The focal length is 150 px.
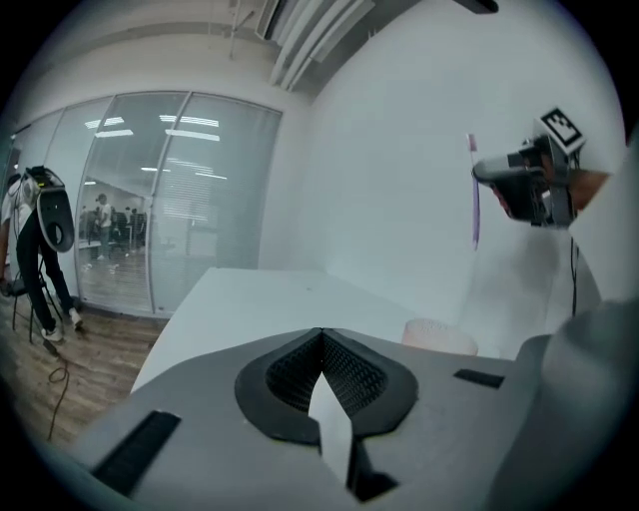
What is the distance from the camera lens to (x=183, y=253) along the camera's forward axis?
113.2cm

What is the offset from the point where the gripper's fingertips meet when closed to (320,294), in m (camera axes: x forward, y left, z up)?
(0.405, 0.006, -0.087)

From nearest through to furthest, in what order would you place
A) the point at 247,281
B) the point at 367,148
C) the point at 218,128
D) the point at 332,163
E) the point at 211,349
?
the point at 211,349
the point at 247,281
the point at 367,148
the point at 332,163
the point at 218,128

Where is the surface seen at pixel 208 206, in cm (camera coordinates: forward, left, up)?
(118.5, 105.0, 45.6)

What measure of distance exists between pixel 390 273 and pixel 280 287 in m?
0.409

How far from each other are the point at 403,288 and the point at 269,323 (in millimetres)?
440

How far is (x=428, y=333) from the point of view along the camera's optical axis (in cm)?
14.2

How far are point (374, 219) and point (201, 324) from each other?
0.666 metres

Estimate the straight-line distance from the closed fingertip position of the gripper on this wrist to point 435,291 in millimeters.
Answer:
441

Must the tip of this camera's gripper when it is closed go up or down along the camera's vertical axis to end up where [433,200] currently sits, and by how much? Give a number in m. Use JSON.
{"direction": "up", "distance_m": 0.230}

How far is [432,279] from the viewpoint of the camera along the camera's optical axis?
398 millimetres

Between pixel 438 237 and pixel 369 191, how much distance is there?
0.373 metres

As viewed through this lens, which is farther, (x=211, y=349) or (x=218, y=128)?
(x=218, y=128)

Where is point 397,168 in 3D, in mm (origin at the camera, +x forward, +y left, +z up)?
(517, -309, 347)

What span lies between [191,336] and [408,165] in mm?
785

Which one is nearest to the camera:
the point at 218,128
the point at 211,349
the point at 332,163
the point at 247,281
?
the point at 211,349

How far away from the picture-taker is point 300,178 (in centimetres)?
142.0

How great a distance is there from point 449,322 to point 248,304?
1.841ft

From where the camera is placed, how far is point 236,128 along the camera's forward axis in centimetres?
113.8

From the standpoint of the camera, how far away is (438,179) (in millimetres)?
385

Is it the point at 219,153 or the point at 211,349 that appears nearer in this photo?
the point at 211,349

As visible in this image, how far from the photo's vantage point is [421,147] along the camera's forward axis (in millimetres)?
422

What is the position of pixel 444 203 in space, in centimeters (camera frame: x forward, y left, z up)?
(37.3, -38.2, 15.9)

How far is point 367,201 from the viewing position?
0.651 metres

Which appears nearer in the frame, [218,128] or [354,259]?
[354,259]

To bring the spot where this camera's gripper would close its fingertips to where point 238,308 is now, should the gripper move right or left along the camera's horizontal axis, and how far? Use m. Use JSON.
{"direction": "left", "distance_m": 0.206}

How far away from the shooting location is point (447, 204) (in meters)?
0.366
